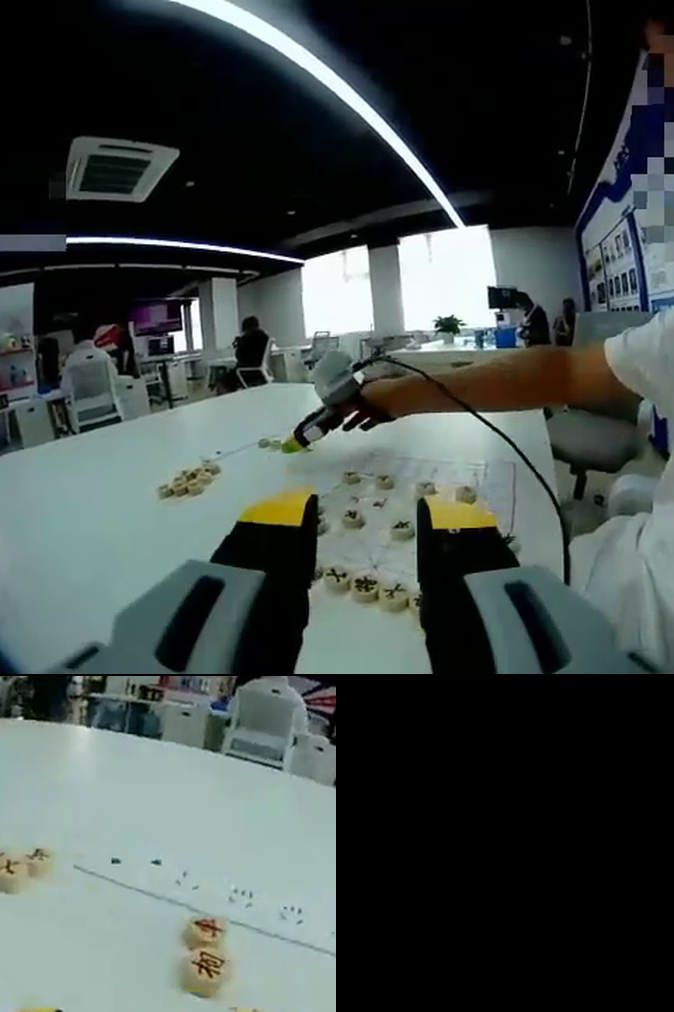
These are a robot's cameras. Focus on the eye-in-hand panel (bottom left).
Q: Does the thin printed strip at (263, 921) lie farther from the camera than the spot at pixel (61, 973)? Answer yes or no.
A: yes
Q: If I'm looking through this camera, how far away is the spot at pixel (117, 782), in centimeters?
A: 46.3
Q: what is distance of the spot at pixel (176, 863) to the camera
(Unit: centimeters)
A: 28.4
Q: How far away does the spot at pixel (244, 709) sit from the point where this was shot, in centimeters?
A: 224.6
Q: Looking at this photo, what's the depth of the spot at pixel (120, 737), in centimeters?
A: 80.9
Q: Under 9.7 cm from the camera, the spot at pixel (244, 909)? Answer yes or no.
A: no
